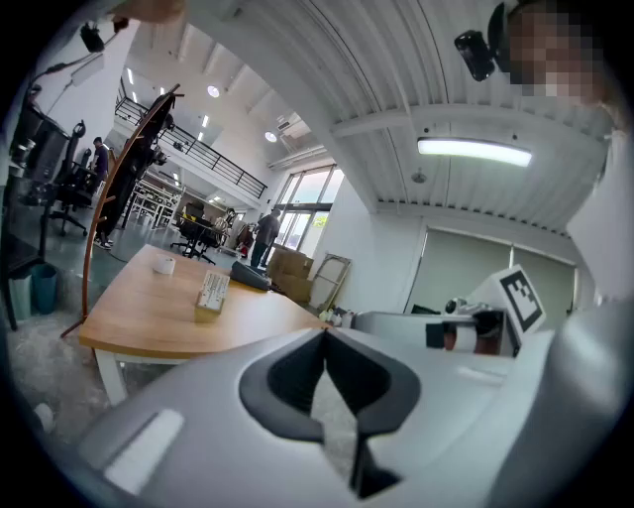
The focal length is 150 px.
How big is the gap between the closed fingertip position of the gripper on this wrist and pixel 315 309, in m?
3.100

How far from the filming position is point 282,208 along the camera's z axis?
5.544 meters

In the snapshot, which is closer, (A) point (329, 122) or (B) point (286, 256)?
(A) point (329, 122)

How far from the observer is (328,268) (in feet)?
10.983

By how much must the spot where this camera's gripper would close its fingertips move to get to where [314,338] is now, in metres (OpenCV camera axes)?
(-0.011, 0.002, -0.021)

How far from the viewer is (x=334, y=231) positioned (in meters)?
3.643

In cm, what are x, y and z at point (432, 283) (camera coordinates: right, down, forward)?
(210.6, 55.3, 238.5)

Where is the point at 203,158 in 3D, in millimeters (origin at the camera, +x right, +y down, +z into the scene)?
(-4221, -3479, 4087)

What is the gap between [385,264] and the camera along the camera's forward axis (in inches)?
108.85

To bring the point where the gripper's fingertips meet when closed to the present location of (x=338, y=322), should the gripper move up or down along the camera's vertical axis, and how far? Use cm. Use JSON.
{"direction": "down", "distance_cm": 120.1}

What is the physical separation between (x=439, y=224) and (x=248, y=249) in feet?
18.712

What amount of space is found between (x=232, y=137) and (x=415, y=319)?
23.538ft

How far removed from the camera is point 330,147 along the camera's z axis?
1831 mm

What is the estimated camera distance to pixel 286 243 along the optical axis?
4.894m

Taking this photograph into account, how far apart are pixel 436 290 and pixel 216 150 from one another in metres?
7.834

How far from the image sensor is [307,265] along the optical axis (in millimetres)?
3103

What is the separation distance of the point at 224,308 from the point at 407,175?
2.796 metres

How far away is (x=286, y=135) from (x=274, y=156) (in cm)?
162.2

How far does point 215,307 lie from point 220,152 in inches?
259.88

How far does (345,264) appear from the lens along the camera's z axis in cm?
315.9

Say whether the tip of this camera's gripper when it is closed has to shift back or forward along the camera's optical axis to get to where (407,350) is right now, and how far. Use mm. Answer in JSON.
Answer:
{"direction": "back", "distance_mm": 48}

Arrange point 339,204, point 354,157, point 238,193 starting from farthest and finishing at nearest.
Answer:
point 238,193 > point 339,204 > point 354,157

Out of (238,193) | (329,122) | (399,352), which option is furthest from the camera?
(238,193)

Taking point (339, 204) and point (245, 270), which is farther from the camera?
point (339, 204)

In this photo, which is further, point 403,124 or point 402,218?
point 402,218

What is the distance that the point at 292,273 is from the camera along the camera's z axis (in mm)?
2957

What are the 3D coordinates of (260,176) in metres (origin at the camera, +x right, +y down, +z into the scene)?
(-2.623, -3.424, 5.917)
